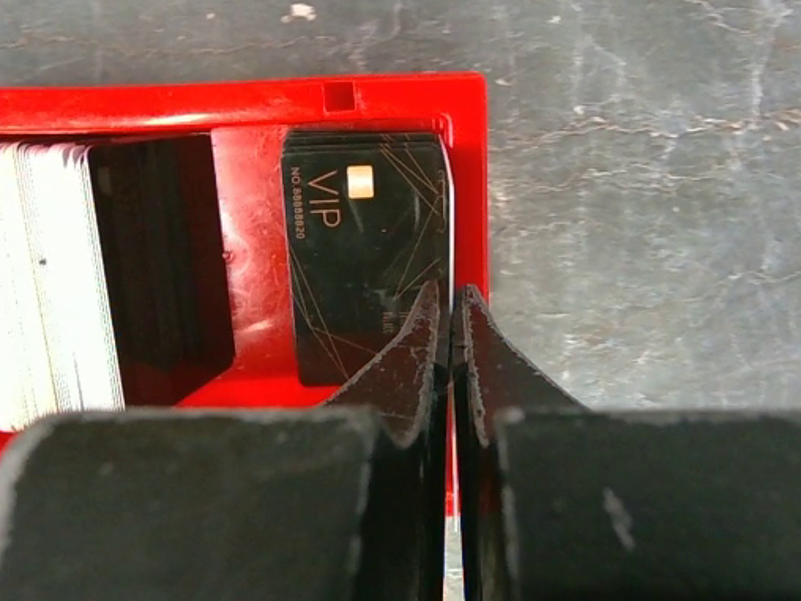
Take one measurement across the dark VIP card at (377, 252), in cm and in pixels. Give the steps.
Physical size ≈ 4.4 cm
Opposite edges: (288, 260), (452, 247)
Apparent size = sqrt((452 - 288)^2 + (260 - 247)^2) = 165 px
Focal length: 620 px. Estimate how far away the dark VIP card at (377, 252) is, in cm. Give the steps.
Depth = focal length * physical size / apparent size = 620 * 4.4 / 165 = 16.5 cm
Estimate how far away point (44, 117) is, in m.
0.162
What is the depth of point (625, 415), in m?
0.034
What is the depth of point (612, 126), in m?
0.232
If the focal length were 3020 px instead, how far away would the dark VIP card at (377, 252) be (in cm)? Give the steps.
Depth = focal length * physical size / apparent size = 3020 * 4.4 / 165 = 80.5 cm
